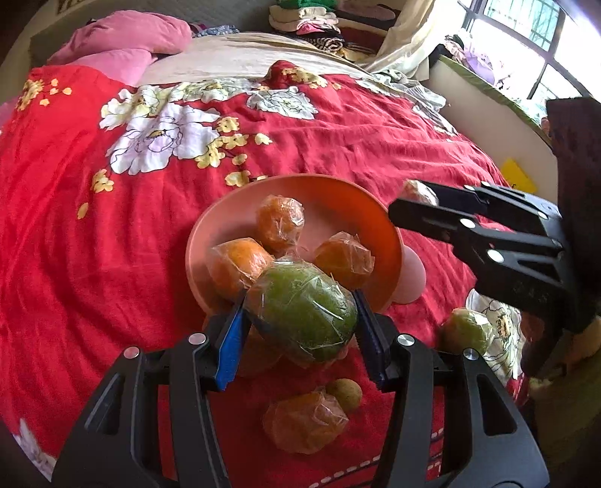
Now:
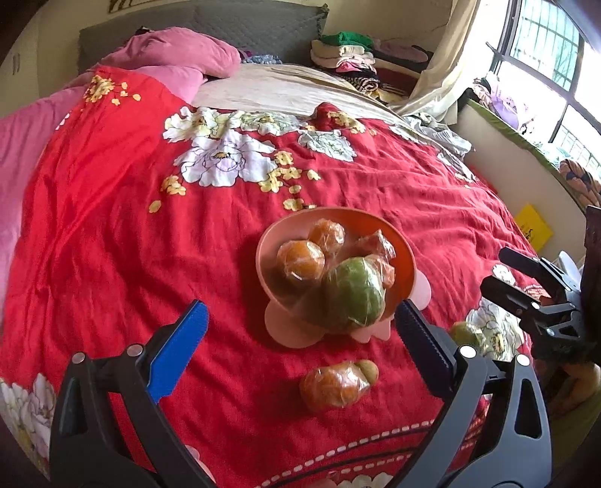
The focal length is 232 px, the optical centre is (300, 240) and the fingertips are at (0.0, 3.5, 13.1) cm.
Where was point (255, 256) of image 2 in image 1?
[185, 256]
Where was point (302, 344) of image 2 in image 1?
[255, 371]
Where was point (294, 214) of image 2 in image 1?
[237, 191]
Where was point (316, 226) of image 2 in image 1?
[263, 209]
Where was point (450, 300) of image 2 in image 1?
[447, 280]
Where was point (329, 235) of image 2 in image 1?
[283, 218]
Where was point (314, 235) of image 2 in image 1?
[263, 221]
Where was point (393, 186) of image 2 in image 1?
[363, 143]
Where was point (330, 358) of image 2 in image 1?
[298, 382]
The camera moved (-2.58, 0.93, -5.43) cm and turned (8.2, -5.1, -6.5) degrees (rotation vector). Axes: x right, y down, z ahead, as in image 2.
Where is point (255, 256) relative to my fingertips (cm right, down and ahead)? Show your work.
Same point in image 1: (185, 256)
Lens distortion: too large to triangulate
Depth ~ 19.5 cm
Right of the camera = (x - centre x) * depth / focal length = (255 - 300) * 19.5 / 232 = -3.8 cm
Down from the camera = (y - centre y) * depth / focal length = (256 - 240) * 19.5 / 232 = 1.3 cm
From the fingertips = (right, down, depth) - fingertips = (-3.8, 1.3, 19.5) - (0.0, 3.5, 13.1) = (-3.8, -2.2, 6.4) cm
Is that point where the fingertips would close? no
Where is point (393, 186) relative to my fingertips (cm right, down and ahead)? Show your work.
Same point in image 1: (363, 143)
Lens distortion: small
Corrected for the turn = (363, 143) rotated by (-8.2, 5.1, 6.5) degrees = (391, 186)
Shift in x = 391 - 393 = -2 px, too small to triangulate
Depth ~ 31.5 cm
Right of the camera ~ 13.6 cm
Down from the camera ~ -7.9 cm
From the fingertips = (right, down, depth) - fingertips = (13.6, -7.9, 31.5) - (0.0, 3.5, 13.1) = (13.6, -11.4, 18.4) cm
Is that point where the fingertips would close? no
